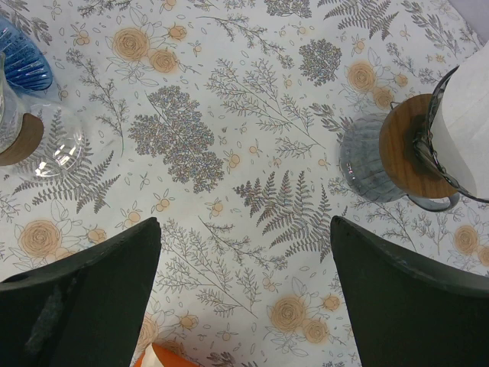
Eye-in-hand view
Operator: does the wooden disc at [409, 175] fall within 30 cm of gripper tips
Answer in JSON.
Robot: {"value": true}
